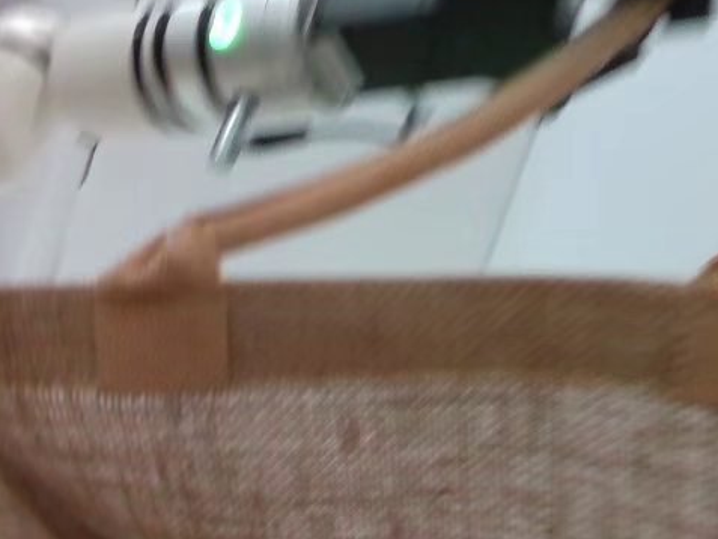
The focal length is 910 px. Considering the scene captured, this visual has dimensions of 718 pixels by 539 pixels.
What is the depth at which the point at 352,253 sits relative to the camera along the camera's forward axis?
0.937m

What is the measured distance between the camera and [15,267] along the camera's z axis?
0.872 m

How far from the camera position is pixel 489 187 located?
94.8 centimetres

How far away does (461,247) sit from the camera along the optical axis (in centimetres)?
95.7

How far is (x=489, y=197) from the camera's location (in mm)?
950

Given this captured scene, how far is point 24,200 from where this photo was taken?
86.0cm

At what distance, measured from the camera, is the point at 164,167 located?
881 millimetres

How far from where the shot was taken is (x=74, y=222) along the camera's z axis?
87.3cm
